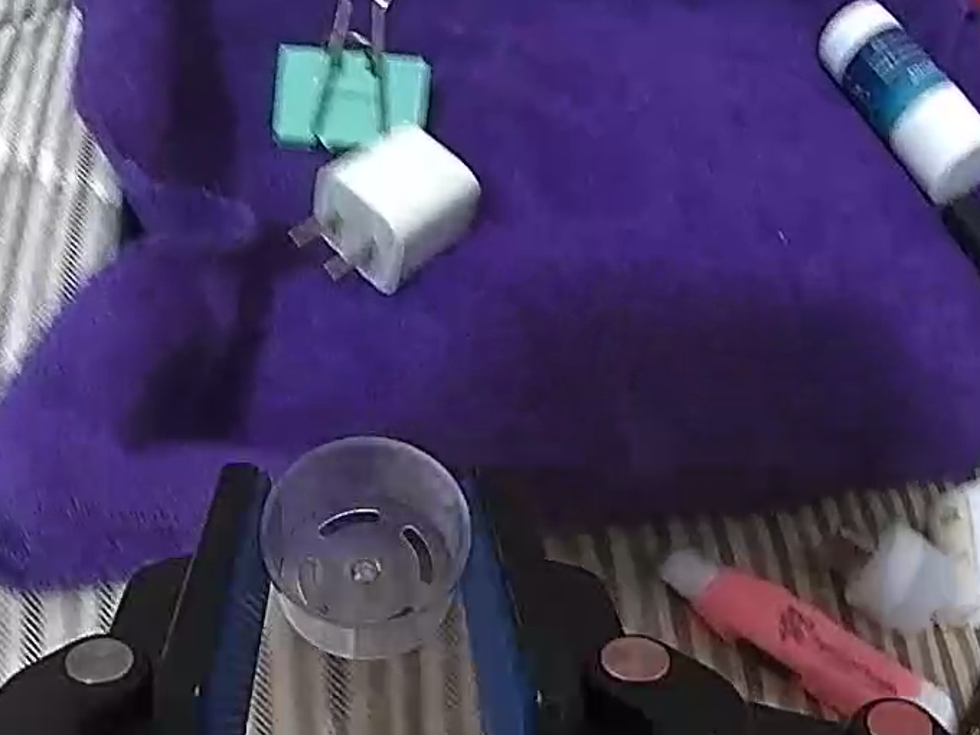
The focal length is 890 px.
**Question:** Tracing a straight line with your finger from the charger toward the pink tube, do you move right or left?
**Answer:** right

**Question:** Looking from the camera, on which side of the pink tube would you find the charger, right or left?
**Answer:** left

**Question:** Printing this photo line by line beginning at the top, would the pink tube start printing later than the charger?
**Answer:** yes

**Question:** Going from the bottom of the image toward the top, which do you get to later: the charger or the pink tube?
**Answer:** the charger

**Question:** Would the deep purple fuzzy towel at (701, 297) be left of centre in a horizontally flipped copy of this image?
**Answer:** yes

